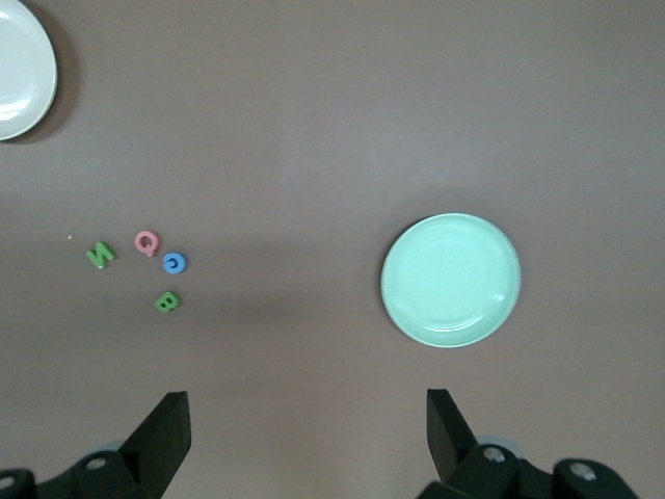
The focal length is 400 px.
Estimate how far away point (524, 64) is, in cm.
55.9
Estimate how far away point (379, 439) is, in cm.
63.9
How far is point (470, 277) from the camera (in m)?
0.598
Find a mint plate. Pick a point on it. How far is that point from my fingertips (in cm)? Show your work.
Where the fingertips would meet: pixel (308, 397), depth ≈ 16.4 cm
Mint plate: pixel (451, 279), depth ≈ 59.9 cm
Ahead = object depth - fingertip depth = 59.9 - 16.4 = 43.5 cm
Right of the fingertips ≈ 18.4 cm
Down from the fingertips ≈ -1.8 cm
Distance = √(ahead² + right² + down²) = √(43.5² + 18.4² + (-1.8)²) = 47.3 cm
